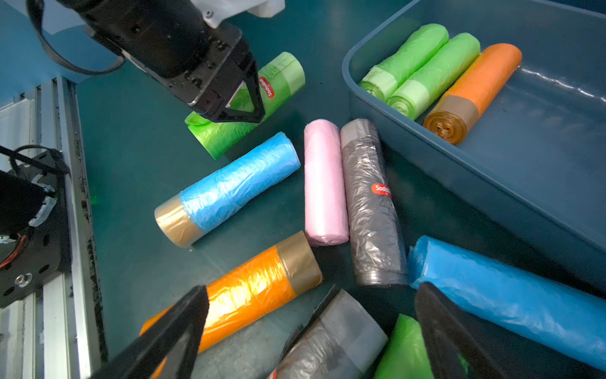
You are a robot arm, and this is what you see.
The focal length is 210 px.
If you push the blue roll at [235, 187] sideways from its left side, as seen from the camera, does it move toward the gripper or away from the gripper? toward the gripper
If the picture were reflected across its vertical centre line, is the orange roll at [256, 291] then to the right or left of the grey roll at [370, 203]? right
